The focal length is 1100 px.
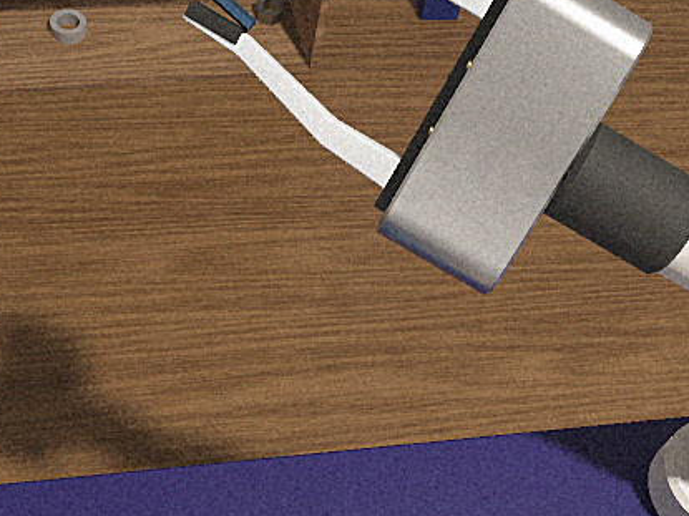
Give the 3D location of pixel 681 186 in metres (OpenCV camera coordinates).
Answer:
(0.154, -0.033, 0.504)

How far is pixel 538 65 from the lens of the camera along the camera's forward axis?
0.496 m

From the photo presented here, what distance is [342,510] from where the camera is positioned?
0.643 m

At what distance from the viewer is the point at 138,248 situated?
1.447 metres

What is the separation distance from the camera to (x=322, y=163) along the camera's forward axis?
157.3 cm

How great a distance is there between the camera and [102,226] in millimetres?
1457

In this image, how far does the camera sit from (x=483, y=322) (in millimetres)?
1463

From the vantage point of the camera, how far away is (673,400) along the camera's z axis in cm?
144.0

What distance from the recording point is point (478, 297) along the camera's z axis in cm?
148.5

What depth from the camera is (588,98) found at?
497mm
